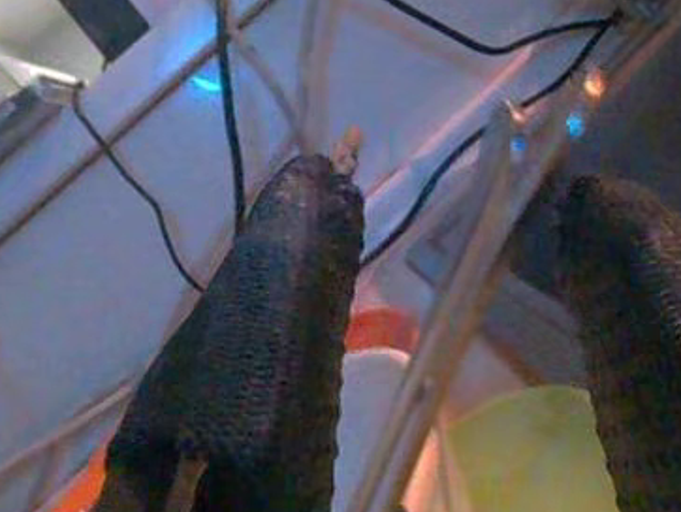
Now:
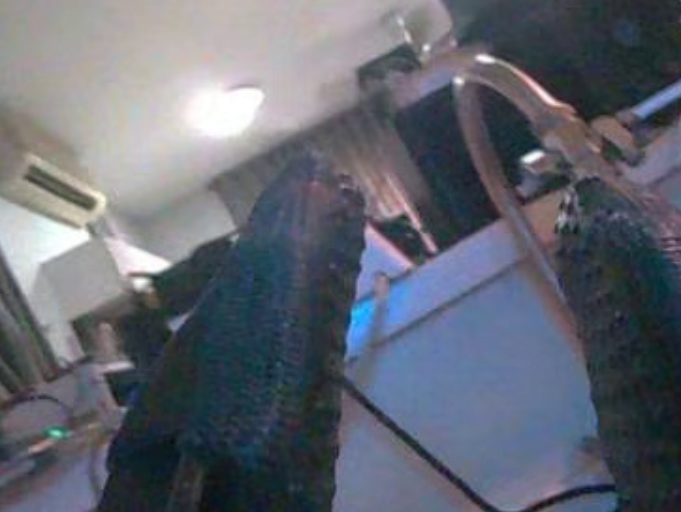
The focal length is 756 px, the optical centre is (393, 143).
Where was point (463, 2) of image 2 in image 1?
out of view
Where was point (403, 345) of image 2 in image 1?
out of view
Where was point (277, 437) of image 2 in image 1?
on the gripper
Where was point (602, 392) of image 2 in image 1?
on the gripper
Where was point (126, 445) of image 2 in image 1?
on the gripper
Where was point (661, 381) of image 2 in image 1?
on the gripper
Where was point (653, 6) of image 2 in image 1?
out of view
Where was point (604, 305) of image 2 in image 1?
on the gripper
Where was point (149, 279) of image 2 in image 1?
out of view
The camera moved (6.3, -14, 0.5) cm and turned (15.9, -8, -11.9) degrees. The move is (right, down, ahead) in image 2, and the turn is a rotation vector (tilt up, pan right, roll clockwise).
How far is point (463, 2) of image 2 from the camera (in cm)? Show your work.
Match in image 1: out of view, so can't triangulate
Estimated depth ≈ 79.5 cm
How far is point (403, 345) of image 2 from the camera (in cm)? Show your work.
Match in image 1: out of view, so can't triangulate
Estimated depth ≈ 56.5 cm
